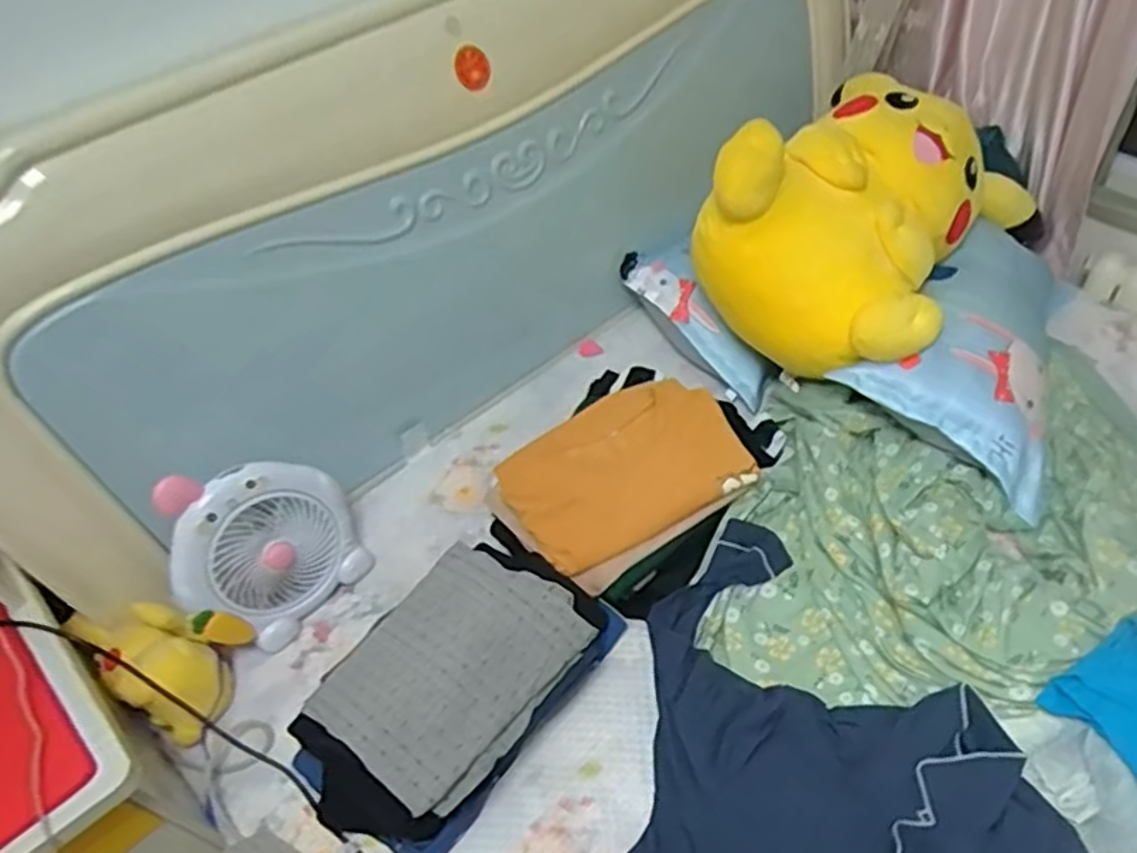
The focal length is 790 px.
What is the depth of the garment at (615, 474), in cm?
130.8
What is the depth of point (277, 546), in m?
1.129
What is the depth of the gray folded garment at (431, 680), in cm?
107.2
